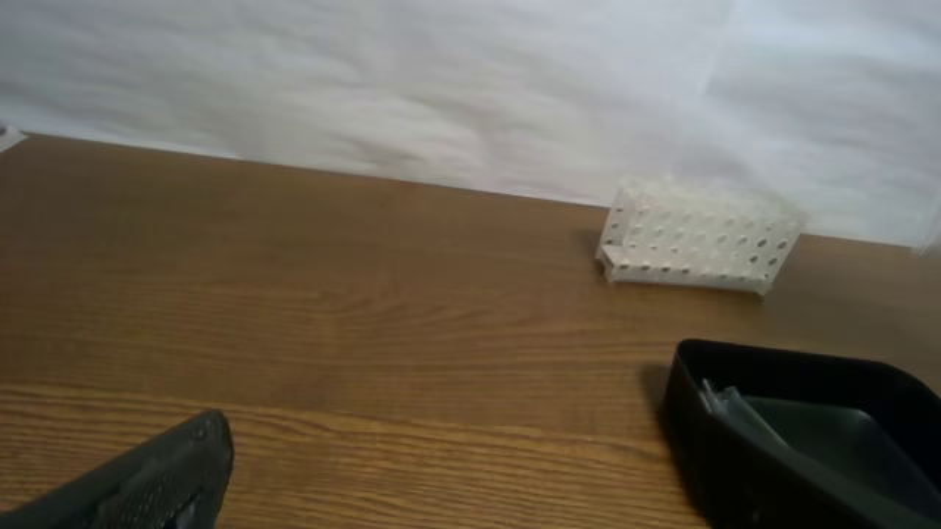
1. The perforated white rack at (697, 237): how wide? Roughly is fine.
10 cm wide.
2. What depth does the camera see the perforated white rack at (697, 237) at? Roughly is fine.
46 cm or so.
